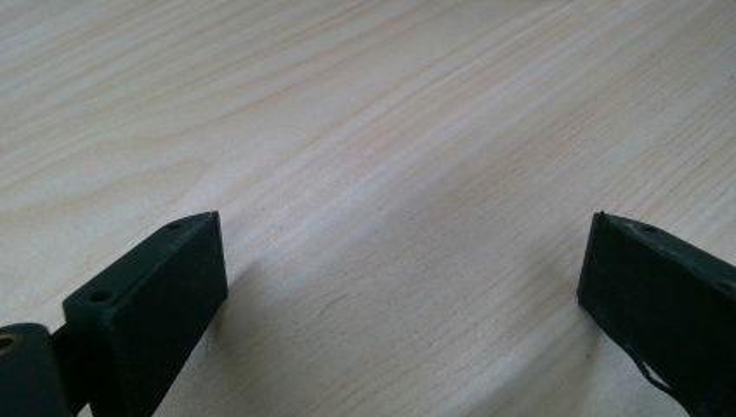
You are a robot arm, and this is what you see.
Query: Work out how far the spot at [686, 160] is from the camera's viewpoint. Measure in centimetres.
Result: approximately 11.4 cm
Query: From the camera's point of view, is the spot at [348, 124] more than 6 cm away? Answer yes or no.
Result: yes
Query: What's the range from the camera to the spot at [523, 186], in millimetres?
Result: approximately 111 mm
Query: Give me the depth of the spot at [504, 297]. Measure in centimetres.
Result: approximately 9.7 cm
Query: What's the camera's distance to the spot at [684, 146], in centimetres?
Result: approximately 11.7 cm
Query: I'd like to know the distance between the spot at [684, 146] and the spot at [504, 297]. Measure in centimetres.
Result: approximately 7.9 cm
